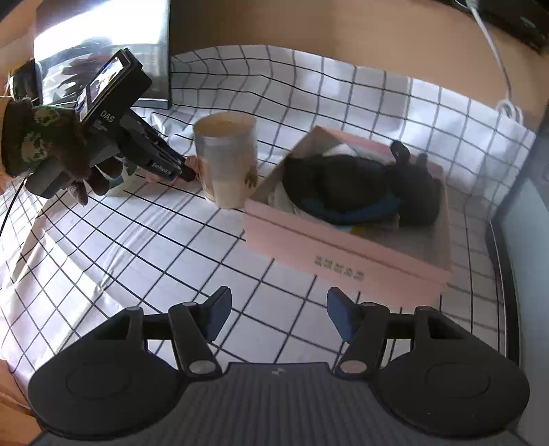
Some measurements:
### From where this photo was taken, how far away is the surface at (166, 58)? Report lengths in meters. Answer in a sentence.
From where the picture was taken, the surface at (166, 58) is about 0.291 meters away.

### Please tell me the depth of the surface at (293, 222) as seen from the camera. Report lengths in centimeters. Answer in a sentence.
The distance from the camera to the surface at (293, 222) is 21.9 centimeters.

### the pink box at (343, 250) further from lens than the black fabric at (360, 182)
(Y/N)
N

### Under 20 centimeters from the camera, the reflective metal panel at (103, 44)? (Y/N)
N

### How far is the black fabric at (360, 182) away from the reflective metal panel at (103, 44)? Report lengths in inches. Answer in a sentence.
In the real scene, the black fabric at (360, 182) and the reflective metal panel at (103, 44) are separated by 20.8 inches, point to point.

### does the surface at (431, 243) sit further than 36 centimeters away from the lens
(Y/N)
N

